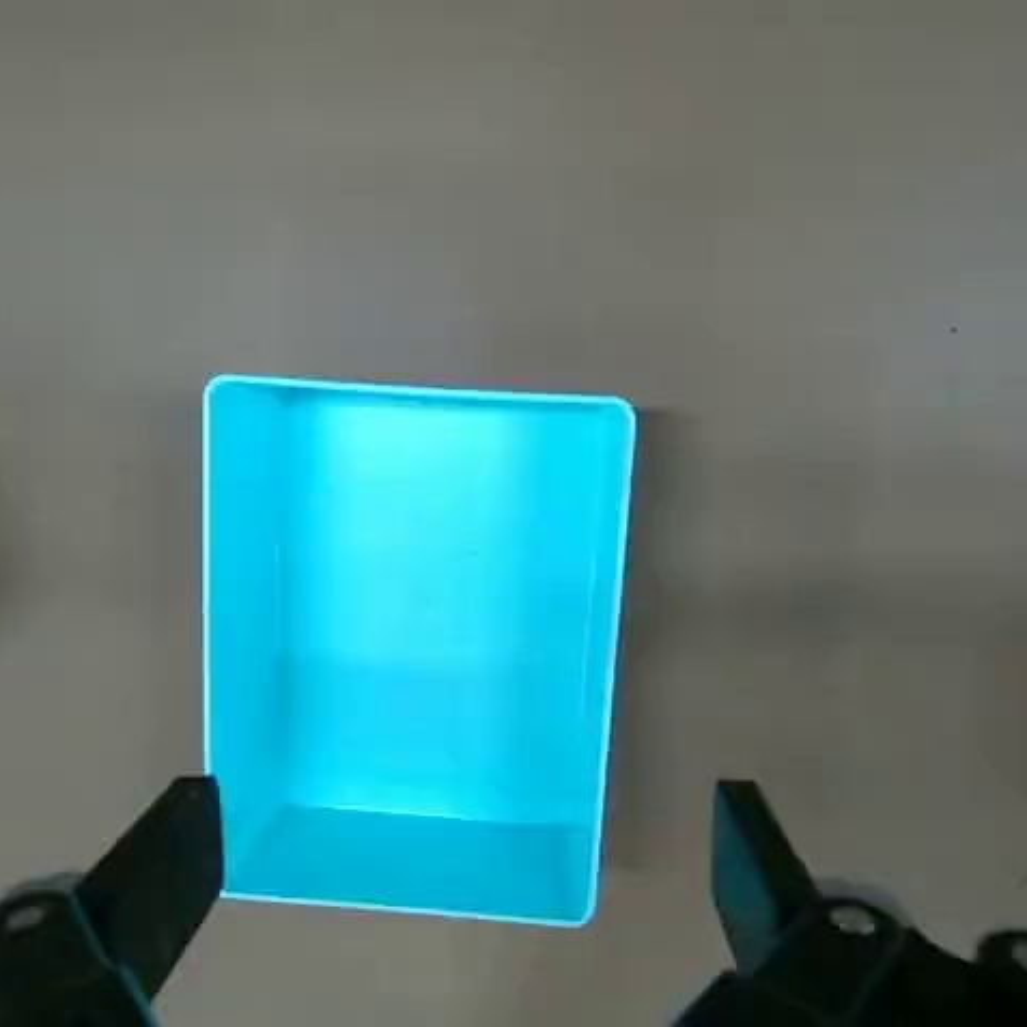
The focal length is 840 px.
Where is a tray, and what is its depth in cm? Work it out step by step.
Pixel: (418, 638)
Edge pixels: (390, 910), (421, 387)
Span in pixels = sqrt((421 - 390)^2 + (910 - 387)^2) = 524 px
Actual span: about 32.9 cm
Depth = focal length * actual span / span in pixels = 840 * 32.9 / 524 = 52.7 cm
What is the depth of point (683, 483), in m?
0.559
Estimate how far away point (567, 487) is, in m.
0.562
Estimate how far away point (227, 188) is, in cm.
54.2
